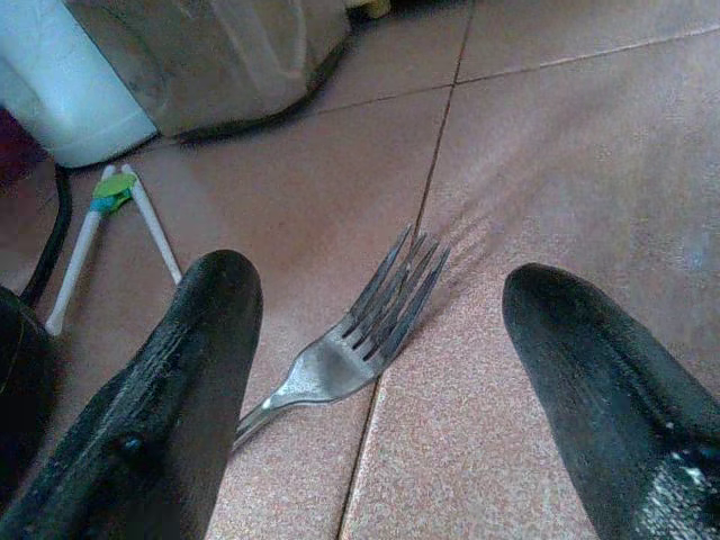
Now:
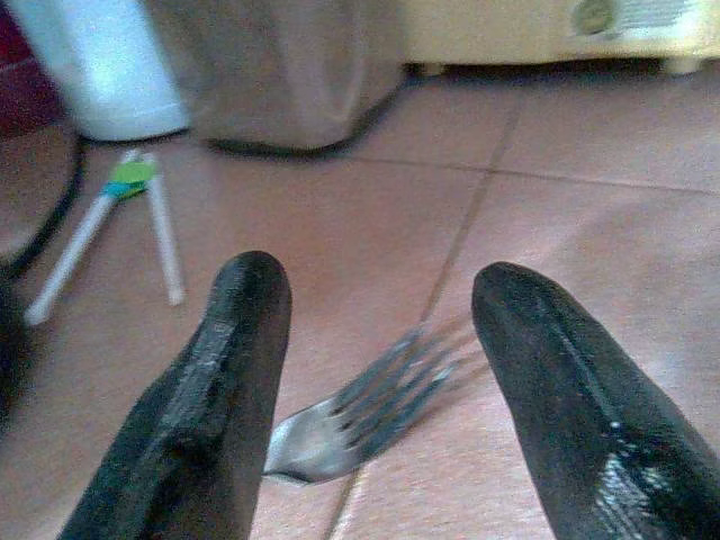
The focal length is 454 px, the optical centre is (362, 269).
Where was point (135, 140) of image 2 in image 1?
[113, 157]
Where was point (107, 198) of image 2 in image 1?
[96, 213]
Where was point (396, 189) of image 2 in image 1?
[366, 127]
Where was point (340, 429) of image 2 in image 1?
[353, 347]
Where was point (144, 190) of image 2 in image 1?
[129, 198]
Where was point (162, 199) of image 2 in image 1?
[148, 200]
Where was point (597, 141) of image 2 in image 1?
[554, 25]
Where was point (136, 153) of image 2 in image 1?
[115, 167]
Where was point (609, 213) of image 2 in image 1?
[578, 86]
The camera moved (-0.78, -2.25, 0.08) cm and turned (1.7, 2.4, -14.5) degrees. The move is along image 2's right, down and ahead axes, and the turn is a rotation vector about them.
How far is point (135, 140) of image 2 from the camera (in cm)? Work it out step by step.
In image 1: (113, 157)
Lens distortion: small
Corrected for the turn = (113, 157) rotated by (-1.7, -2.4, 14.5) degrees = (125, 107)
Shift in y = 107 - 140 = -33 px
Pixels from centre = 107 - 269 = -162 px
Depth = (focal length · move down - pixels from centre · move ahead) / shift = (454 · (-2.25) - (-162) · 0.08) / (-33) = (-1021.5 - (-12.96)) / (-33) = -1008.54 / (-33) = 30.6 cm
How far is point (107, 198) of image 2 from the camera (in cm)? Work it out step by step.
In image 1: (96, 213)
Lens distortion: small
Corrected for the turn = (96, 213) rotated by (-1.7, -2.4, 14.5) degrees = (93, 157)
Shift in y = 157 - 198 = -41 px
Pixels from centre = 157 - 269 = -112 px
Depth = (focal length · move down - pixels from centre · move ahead) / shift = (454 · (-2.25) - (-112) · 0.08) / (-41) = (-1021.5 - (-8.96)) / (-41) = -1012.54 / (-41) = 24.7 cm
